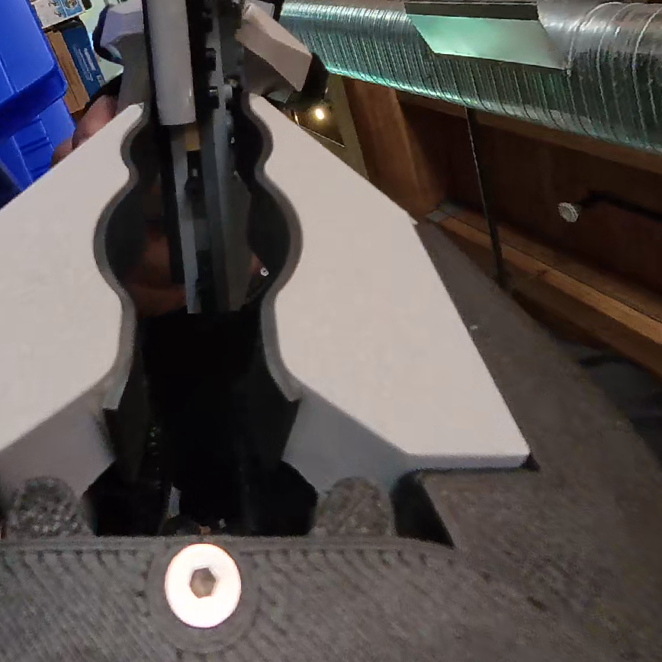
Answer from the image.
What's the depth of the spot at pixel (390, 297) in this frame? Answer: Approximately 0.087 m
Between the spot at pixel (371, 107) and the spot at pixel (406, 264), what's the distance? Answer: Approximately 4.467 m
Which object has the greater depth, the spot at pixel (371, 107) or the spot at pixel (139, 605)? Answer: The spot at pixel (371, 107)
